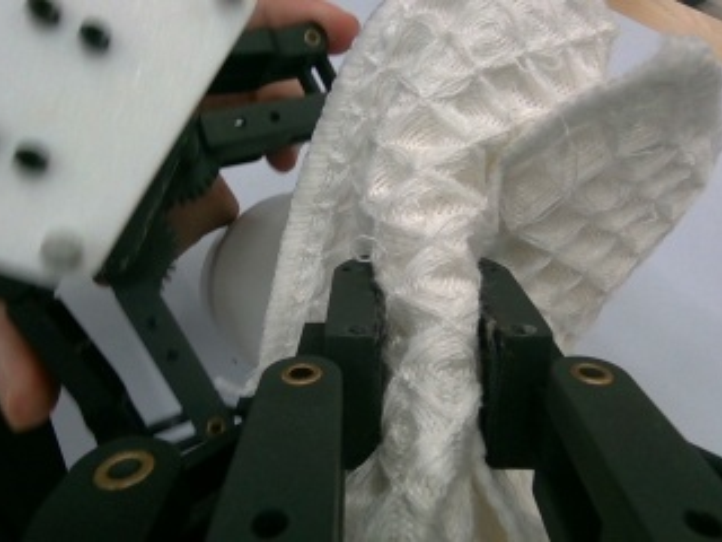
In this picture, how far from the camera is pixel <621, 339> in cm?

24.1 centimetres

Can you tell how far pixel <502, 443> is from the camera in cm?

8.1 centimetres

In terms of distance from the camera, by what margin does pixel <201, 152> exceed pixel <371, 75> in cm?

2.5 centimetres

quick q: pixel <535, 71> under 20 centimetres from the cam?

Yes

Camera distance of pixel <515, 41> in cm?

10.5 centimetres

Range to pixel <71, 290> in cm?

28.3 centimetres

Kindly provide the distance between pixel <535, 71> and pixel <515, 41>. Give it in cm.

0.8 centimetres

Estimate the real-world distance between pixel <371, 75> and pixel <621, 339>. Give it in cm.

19.8 centimetres

